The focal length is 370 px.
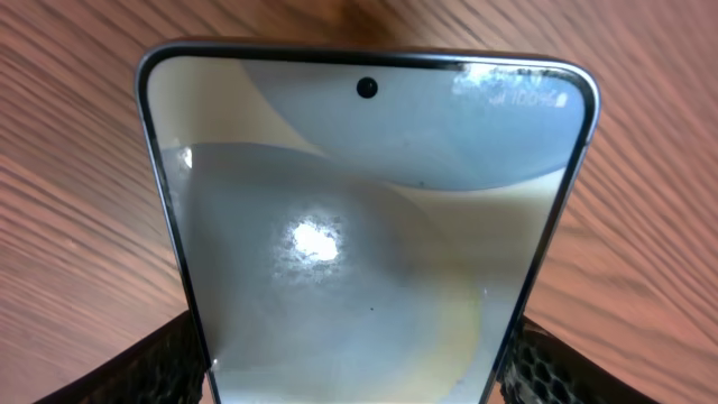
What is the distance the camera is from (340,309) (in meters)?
0.08

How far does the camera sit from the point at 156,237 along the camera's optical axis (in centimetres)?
15.4

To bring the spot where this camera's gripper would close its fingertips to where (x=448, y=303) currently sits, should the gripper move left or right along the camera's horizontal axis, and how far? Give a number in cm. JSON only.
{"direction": "right", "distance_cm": 2.0}

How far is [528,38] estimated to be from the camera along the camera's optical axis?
0.404ft

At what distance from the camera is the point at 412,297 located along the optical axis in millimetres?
78

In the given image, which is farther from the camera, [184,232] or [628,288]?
[628,288]

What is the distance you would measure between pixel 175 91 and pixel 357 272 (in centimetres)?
4.7

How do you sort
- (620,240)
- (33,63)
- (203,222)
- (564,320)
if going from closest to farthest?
(203,222) → (33,63) → (620,240) → (564,320)

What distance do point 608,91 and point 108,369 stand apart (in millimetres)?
166

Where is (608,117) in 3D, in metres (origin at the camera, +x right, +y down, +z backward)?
(0.093, -0.032, -0.135)

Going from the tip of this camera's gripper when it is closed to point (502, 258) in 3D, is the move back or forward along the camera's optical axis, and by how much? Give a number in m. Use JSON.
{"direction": "back", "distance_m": 0.022}

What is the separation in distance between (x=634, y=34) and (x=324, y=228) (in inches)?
5.10

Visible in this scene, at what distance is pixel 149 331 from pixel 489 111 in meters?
0.19

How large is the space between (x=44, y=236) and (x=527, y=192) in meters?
0.19

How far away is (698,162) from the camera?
0.473ft

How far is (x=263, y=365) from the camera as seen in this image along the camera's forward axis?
0.09m

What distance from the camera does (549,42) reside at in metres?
0.12

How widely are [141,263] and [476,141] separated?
0.16m

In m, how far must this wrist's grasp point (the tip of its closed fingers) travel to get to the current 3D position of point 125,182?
0.11

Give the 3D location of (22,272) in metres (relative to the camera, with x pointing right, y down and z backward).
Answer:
(-0.150, 0.031, -0.161)

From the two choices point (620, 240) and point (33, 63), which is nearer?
point (33, 63)

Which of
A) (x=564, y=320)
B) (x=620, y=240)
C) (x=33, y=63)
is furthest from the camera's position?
(x=564, y=320)

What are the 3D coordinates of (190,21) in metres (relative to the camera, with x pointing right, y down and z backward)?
(-0.056, -0.059, -0.118)

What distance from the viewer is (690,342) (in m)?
0.19

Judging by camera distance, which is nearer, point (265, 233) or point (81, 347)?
point (265, 233)

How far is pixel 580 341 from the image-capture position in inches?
7.36

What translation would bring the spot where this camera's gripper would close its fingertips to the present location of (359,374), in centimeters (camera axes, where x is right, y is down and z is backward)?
(0.1, 0.9, 0.4)
